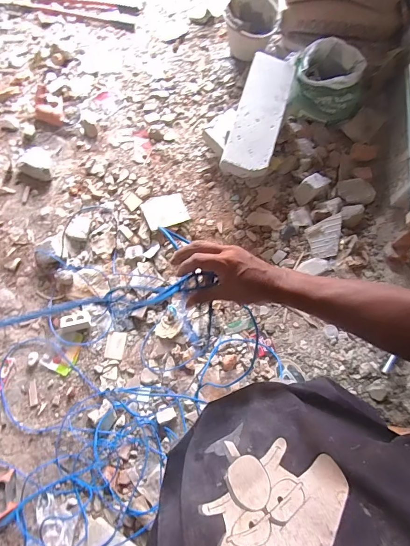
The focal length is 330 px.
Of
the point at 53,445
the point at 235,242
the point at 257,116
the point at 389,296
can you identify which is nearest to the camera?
the point at 389,296

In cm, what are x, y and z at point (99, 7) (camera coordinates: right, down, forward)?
(-59.0, -148.0, 186.1)

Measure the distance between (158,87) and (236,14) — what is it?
0.483 metres

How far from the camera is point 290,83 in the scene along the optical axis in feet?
4.842

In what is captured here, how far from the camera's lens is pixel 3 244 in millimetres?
1495

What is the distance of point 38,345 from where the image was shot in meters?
1.370

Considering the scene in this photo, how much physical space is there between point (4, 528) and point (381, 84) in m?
2.204

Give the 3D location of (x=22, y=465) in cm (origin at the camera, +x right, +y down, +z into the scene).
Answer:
(-65.6, 68.9, 119.7)

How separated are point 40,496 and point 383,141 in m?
1.958

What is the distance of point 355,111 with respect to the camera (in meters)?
1.532

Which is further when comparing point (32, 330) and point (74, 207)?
point (74, 207)

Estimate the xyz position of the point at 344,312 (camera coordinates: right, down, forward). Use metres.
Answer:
(0.178, 0.051, 0.425)

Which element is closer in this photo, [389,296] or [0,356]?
[389,296]

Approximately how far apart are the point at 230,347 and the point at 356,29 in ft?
5.136

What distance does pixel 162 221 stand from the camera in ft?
4.932

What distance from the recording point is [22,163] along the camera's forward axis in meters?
1.554

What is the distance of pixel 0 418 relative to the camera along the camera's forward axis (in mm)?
1257

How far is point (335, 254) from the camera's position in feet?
4.853

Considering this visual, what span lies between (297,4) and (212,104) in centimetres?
56.4

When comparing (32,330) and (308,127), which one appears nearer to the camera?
(32,330)

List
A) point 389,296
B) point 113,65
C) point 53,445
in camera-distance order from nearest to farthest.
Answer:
point 389,296
point 53,445
point 113,65

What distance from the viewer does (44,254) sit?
1.443m

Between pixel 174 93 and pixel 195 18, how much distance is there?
47.7 cm
